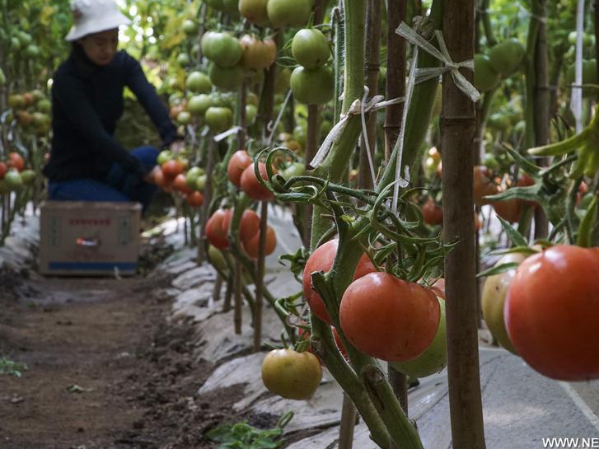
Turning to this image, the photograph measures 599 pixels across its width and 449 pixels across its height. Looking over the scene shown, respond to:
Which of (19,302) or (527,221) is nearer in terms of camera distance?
(527,221)

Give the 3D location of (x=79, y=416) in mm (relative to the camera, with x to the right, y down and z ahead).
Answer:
(-726, 633, 2834)

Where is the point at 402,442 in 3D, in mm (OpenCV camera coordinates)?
(123, 261, 1028)

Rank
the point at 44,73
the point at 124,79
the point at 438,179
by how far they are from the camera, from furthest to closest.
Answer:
the point at 44,73
the point at 124,79
the point at 438,179

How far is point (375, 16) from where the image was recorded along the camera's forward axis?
1.52m

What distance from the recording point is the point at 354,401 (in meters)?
1.11

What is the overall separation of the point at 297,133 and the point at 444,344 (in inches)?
118

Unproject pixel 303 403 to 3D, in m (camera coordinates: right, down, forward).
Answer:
(0.01, 0.51, 2.43)

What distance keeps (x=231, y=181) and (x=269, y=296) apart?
25.5 inches

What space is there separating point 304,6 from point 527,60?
64 cm

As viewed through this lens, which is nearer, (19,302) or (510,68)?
(510,68)

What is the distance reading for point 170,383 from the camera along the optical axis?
3.25 m

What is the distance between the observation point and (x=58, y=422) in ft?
9.00

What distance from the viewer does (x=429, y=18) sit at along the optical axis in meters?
1.04

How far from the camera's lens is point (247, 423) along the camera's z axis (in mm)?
2410

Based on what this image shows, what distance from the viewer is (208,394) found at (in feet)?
9.56

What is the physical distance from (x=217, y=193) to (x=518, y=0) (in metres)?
2.52

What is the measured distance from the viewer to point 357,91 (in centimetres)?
123

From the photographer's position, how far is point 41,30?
698 centimetres

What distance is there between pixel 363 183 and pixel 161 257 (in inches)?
222

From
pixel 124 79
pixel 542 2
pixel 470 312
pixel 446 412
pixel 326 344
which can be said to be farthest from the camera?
pixel 124 79

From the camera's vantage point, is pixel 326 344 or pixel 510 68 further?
pixel 510 68

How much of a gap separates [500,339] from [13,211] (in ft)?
18.6
